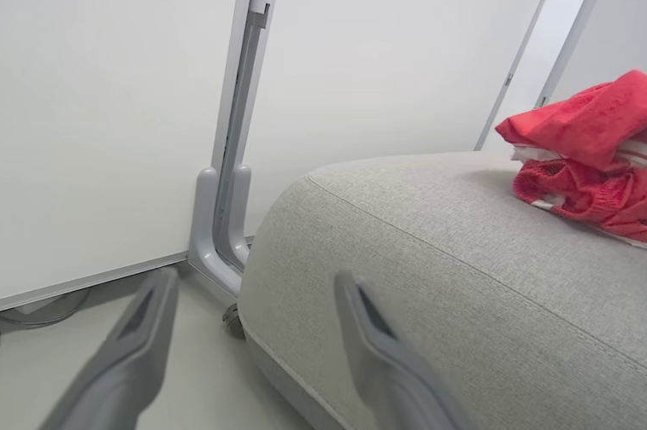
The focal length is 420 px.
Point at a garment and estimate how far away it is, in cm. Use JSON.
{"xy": [606, 170], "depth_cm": 37.4}
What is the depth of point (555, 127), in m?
0.394
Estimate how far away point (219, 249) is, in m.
0.816
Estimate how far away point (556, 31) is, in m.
1.212
